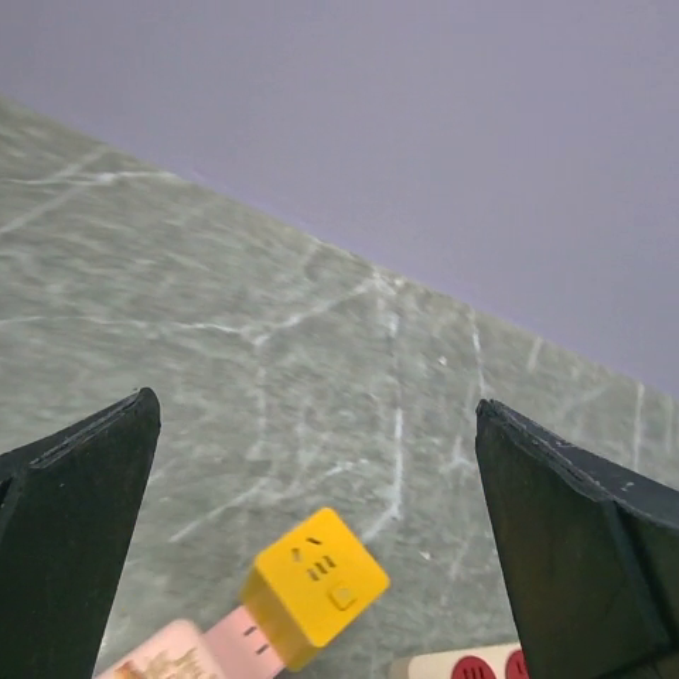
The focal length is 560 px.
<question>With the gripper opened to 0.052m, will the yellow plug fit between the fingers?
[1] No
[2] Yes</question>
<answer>[1]</answer>
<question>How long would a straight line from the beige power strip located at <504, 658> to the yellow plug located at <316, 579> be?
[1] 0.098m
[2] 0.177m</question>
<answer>[2]</answer>
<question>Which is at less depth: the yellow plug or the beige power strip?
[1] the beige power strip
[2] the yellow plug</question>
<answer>[2]</answer>
